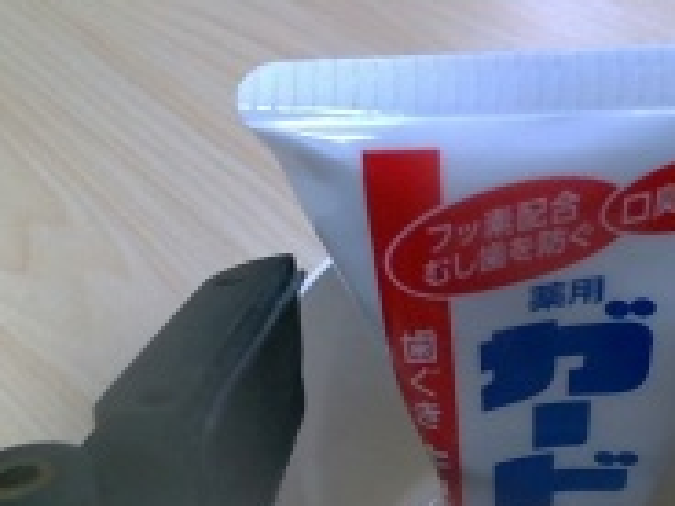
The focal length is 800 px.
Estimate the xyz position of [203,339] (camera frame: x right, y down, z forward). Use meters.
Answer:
(-0.013, 0.009, 0.083)

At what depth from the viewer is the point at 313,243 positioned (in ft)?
0.900

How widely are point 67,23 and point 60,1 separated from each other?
2.2 centimetres

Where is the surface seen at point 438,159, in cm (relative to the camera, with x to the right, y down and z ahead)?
(0.8, -0.7, 6.2)

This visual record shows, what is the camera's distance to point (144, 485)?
7.0 cm

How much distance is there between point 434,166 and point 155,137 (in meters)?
0.277

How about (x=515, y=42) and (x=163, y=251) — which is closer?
(x=163, y=251)

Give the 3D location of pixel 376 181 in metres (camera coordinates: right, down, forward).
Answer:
(0.003, -0.006, 0.064)

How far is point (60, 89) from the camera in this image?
35.9cm

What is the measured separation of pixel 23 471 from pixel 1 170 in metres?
0.285

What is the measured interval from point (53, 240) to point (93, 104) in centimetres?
7.4

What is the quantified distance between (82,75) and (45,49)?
0.101 feet

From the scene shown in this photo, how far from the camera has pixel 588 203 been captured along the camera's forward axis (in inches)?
2.63

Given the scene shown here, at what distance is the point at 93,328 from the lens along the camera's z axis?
0.270 m

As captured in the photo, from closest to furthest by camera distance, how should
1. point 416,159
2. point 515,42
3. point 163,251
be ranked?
1. point 416,159
2. point 163,251
3. point 515,42

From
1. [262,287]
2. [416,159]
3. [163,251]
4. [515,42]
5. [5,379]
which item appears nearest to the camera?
[416,159]

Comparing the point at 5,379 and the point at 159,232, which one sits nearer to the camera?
the point at 5,379

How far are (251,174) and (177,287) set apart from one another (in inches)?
2.11

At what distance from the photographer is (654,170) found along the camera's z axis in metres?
0.063

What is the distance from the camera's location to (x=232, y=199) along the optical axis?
29.6 centimetres

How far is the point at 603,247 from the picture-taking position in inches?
3.13

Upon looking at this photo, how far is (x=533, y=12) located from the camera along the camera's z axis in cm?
33.3
